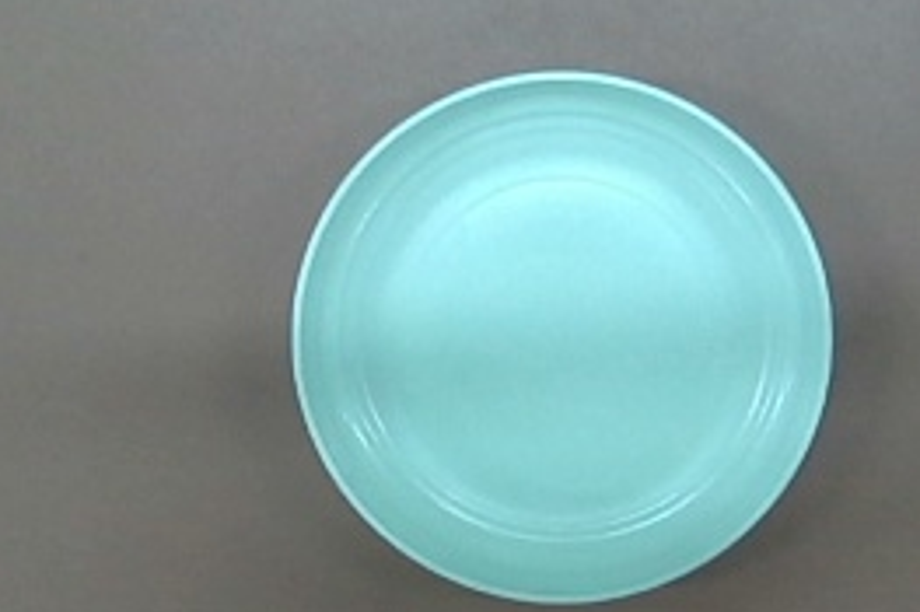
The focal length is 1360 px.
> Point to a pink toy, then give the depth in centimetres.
Not in view
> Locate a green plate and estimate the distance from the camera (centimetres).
(561,337), 51 cm
